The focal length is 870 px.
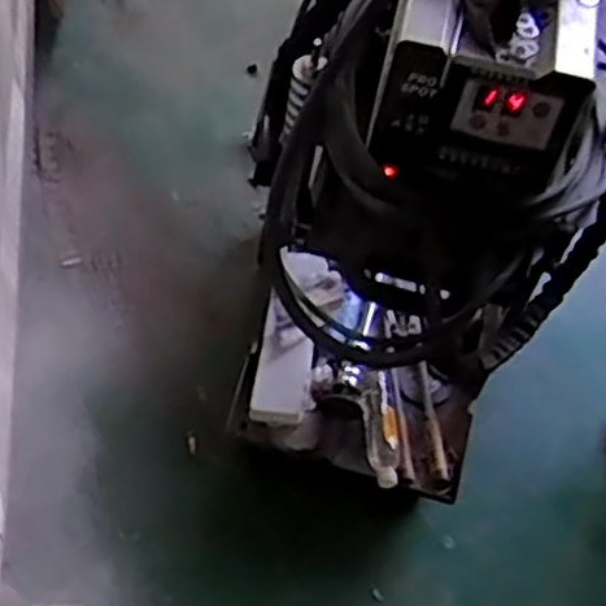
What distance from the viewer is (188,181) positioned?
1857 mm

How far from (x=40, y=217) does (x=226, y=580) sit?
0.854 m

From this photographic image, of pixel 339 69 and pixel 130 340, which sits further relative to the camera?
pixel 130 340

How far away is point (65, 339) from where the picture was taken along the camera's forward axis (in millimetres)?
1523

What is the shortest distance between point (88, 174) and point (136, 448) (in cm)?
70.4

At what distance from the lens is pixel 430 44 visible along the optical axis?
0.940m

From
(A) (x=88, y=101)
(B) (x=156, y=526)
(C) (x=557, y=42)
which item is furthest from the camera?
(A) (x=88, y=101)

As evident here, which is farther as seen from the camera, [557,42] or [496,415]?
[496,415]

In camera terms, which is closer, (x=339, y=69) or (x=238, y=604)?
(x=339, y=69)

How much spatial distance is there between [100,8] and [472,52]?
1327mm

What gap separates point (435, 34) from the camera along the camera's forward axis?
3.176 feet

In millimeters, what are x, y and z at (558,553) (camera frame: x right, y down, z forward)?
(442, 436, 1533)

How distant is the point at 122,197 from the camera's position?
6.017ft

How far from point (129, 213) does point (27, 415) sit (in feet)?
1.785

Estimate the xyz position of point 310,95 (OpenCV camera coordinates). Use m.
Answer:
(0.007, -0.243, 1.046)

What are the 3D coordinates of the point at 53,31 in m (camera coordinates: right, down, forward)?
(-0.580, -0.630, 2.019)

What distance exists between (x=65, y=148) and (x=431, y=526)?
1.097 metres

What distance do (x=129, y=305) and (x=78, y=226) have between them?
30.0cm

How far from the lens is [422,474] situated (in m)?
1.478

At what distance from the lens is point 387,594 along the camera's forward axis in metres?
1.511

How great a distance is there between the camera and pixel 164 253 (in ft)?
5.908

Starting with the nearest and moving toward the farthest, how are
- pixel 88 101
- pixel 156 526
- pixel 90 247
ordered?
pixel 156 526, pixel 90 247, pixel 88 101

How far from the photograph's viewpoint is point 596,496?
158.7cm
